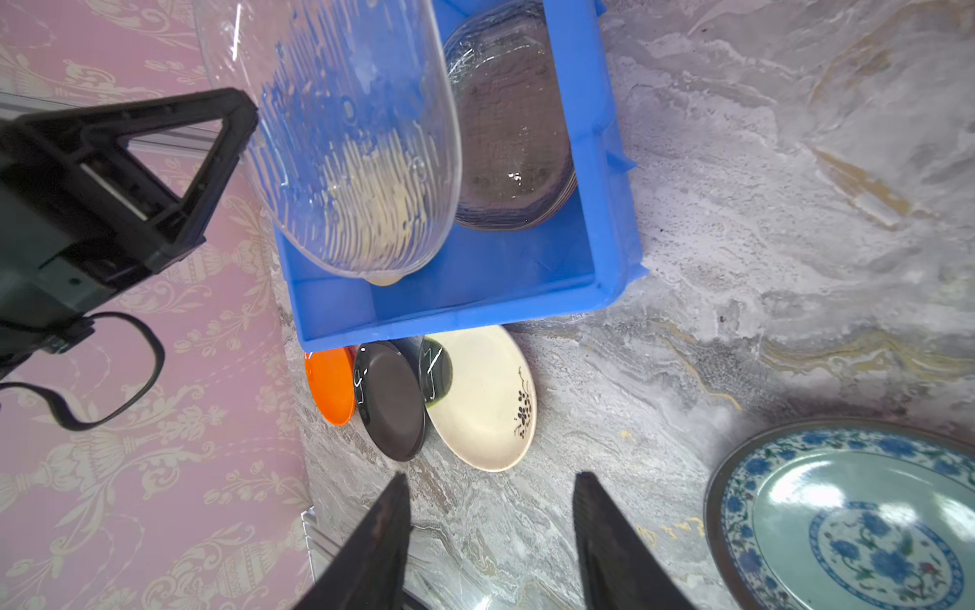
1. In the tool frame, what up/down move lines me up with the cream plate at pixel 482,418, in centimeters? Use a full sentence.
The up/down move of the end effector in its own frame that lines it up with the cream plate at pixel 482,418 is 17.3 centimetres down.
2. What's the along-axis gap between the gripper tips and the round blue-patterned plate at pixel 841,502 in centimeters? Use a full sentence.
Moving straight along its axis, the tool tip reaches the level of the round blue-patterned plate at pixel 841,502 after 6.2 centimetres.
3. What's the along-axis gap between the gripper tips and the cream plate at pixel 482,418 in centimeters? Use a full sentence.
Moving straight along its axis, the tool tip reaches the level of the cream plate at pixel 482,418 after 20.3 centimetres.
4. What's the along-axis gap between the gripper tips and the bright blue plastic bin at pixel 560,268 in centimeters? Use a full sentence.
Moving straight along its axis, the tool tip reaches the level of the bright blue plastic bin after 19.4 centimetres.
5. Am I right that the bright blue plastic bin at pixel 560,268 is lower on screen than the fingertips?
No.
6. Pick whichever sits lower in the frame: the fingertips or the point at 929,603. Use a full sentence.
The point at 929,603 is lower in the frame.
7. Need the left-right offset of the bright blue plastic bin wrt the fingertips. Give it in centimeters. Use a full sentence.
To be in line with the bright blue plastic bin, the fingertips should slide 5.6 centimetres to the right.
